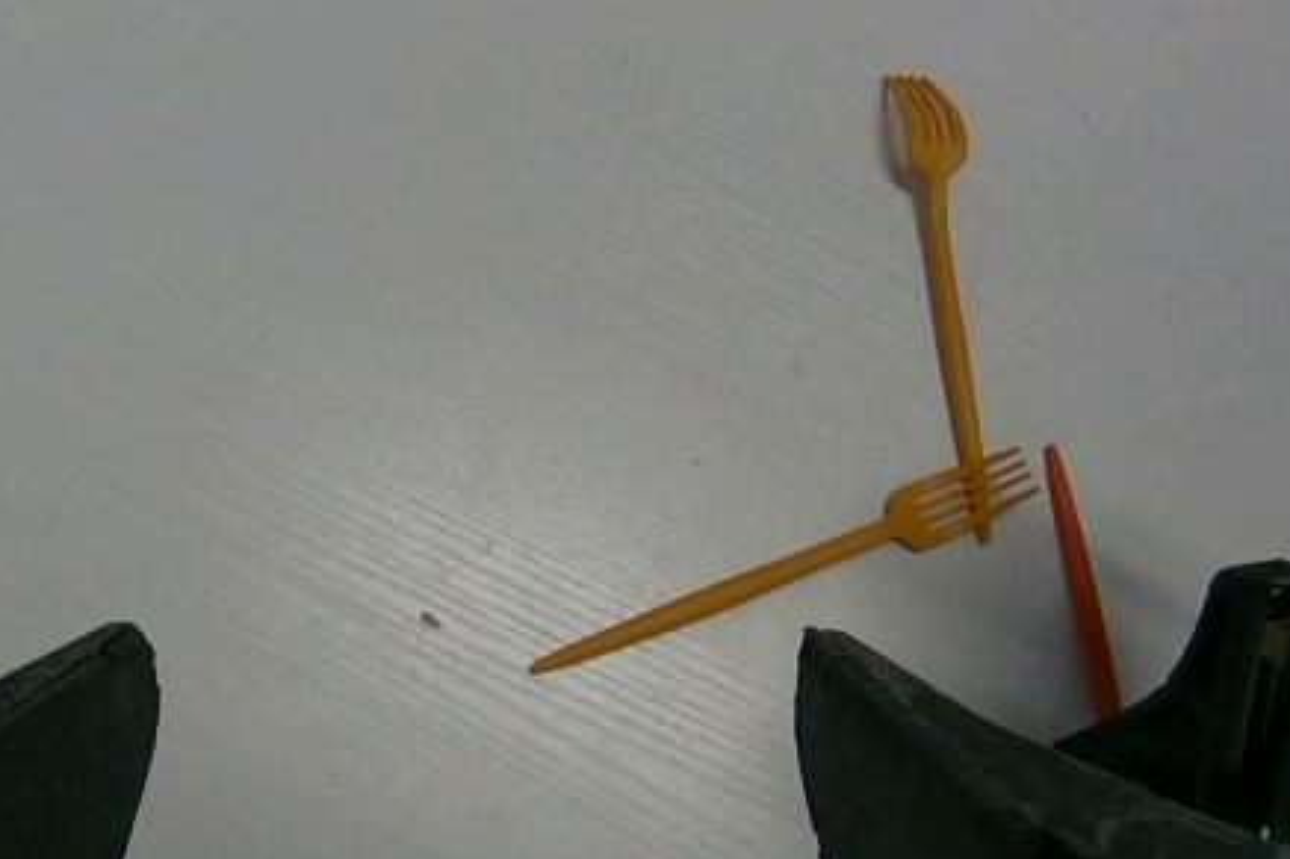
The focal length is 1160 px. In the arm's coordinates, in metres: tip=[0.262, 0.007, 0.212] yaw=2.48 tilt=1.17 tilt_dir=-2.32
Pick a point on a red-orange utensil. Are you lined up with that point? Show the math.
Red-orange utensil: at (1087, 618)
Spot straight below the gripper: (361, 765)
Gap right in the picture ≈ 0.241 m
Gap up in the picture ≈ 0.052 m
Picture right, in the arm's axes = (cos(yaw), sin(yaw)) = (cos(2.48), sin(2.48)) = (-0.789, 0.614)
Picture up, in the arm's axes = (-sin(yaw), cos(yaw)) = (-0.614, -0.789)
Move = gap right × picture right + gap up × picture up = 0.241 × (-0.789, 0.614) + 0.052 × (-0.614, -0.789) = (-0.222, 0.107) m
New position = tip + move = (0.262, 0.007) + (-0.222, 0.107) = (0.040, 0.114) m
Distance to move = √((-0.222)² + 0.107²) = 0.246 m
Lined up (within 0.02 m)? 0.246 ≥ 0.02, so no
